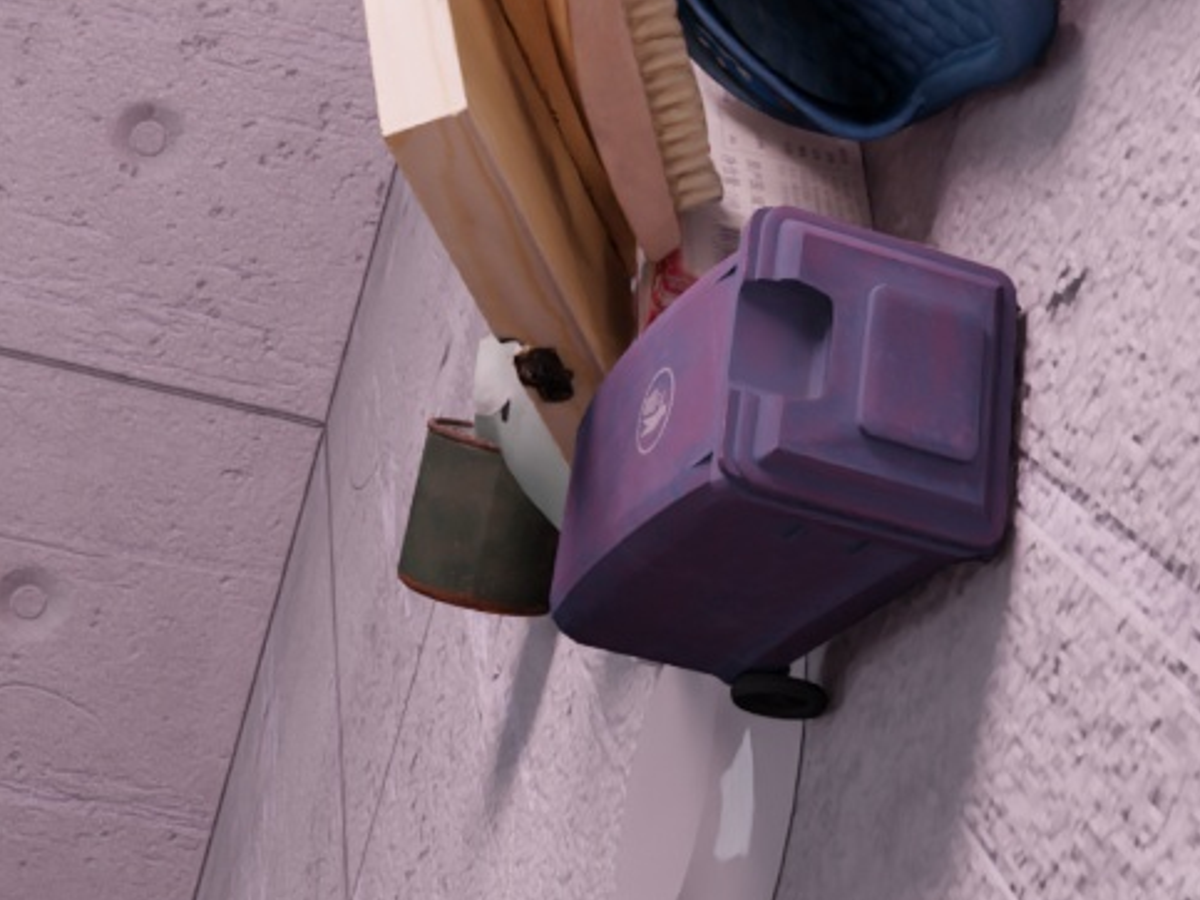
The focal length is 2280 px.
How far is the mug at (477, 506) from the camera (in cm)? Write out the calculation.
Opposite edges: (469, 425), (429, 599)
Physical span ≈ 8.9 cm
Span in the image = √((469 - 429)² + (599 - 425)²) = 179 px
Depth = focal length × physical span / span in the image = 2280 × 8.9 / 179 = 113.4 cm
